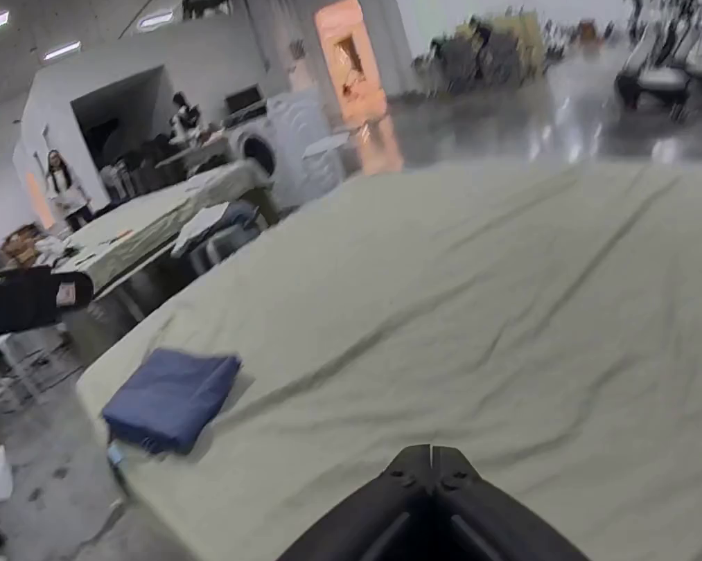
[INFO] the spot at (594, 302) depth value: 0.5 meters
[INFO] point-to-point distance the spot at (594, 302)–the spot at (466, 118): 4.7 meters
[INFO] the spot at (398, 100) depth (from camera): 7.4 meters
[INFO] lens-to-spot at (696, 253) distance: 0.5 meters
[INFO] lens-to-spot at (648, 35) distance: 2.4 meters
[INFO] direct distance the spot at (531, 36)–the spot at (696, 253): 8.1 meters
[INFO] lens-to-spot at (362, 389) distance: 0.5 meters
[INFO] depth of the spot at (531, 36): 6.2 meters
